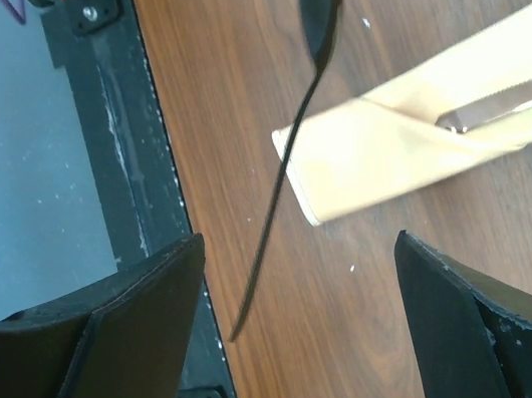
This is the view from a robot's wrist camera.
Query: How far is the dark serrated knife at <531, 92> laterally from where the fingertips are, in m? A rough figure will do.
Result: right 0.17 m
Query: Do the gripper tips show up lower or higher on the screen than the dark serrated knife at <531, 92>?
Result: lower
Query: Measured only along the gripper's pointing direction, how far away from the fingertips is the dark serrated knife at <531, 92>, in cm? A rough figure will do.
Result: 16 cm
